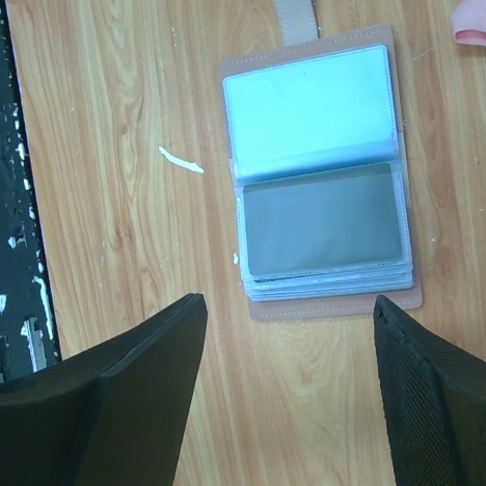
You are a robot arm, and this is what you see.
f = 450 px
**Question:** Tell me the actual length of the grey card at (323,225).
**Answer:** Roughly 87 mm.

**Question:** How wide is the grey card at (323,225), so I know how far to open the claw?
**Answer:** Roughly 55 mm.

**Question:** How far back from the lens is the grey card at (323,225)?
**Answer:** Roughly 248 mm.

